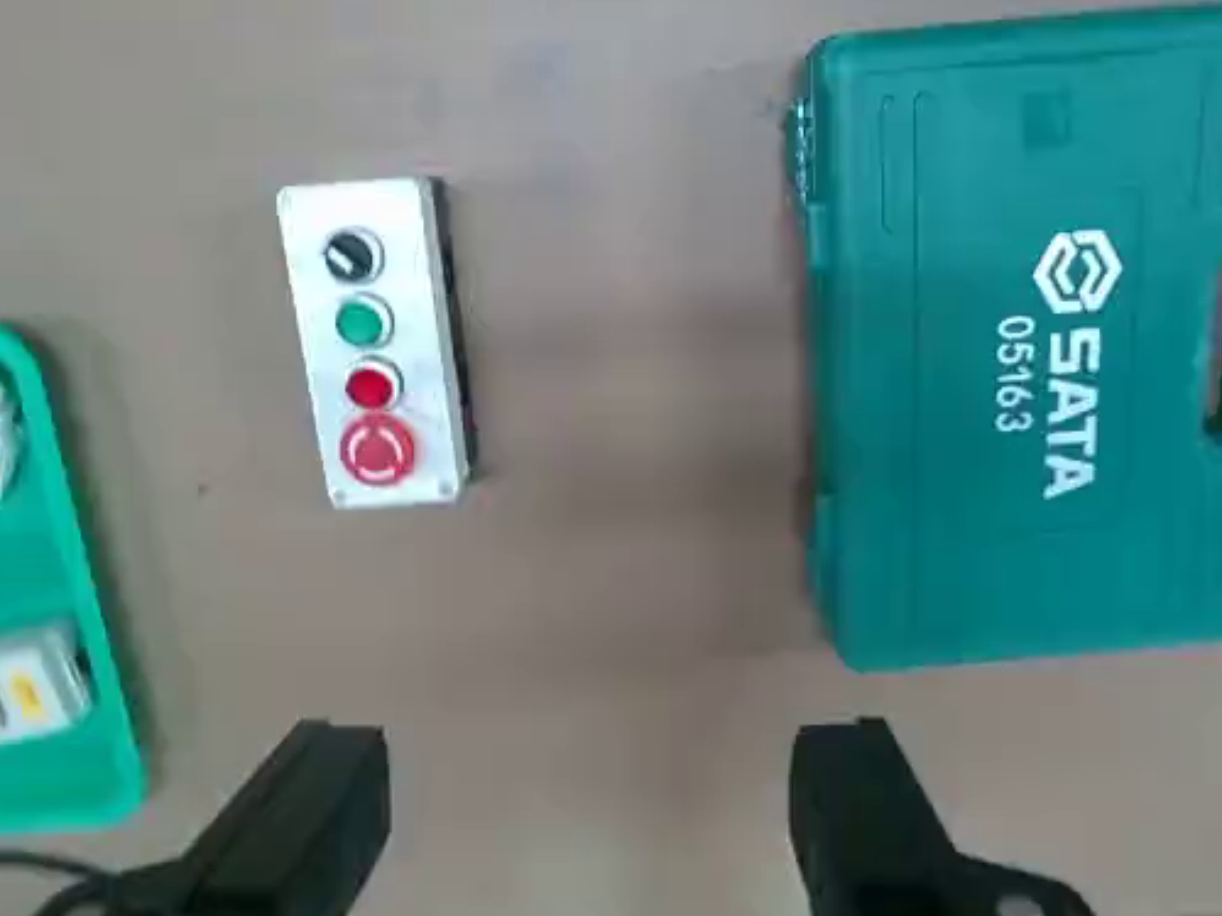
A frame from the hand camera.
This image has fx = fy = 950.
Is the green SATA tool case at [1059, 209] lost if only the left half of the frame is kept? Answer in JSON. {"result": "yes"}
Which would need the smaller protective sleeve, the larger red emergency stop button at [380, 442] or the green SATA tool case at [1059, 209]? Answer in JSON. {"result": "the larger red emergency stop button"}
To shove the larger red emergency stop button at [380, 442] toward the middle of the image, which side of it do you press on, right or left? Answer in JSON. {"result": "left"}
